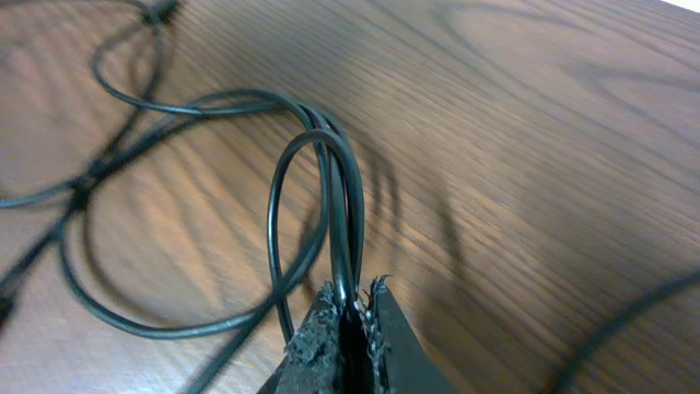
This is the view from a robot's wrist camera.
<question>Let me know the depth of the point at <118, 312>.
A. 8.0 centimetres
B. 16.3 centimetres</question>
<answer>B</answer>
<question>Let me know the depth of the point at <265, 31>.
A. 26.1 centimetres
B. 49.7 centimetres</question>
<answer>A</answer>
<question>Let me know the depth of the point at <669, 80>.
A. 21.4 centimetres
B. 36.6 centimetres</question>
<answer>A</answer>
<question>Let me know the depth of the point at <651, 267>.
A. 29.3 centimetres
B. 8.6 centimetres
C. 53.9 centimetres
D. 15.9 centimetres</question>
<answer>D</answer>
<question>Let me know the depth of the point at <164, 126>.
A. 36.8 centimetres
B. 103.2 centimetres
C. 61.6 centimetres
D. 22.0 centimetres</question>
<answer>D</answer>
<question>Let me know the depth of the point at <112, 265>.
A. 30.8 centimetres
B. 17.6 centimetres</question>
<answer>B</answer>
